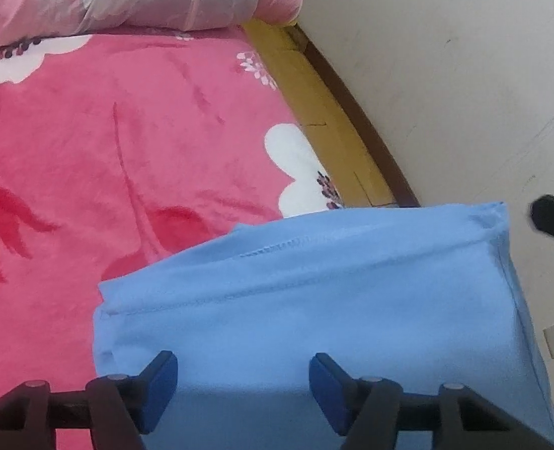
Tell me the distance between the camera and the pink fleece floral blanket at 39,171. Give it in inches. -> 11.4
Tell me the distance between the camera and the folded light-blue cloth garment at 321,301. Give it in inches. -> 6.1
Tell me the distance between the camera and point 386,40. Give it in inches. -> 39.1
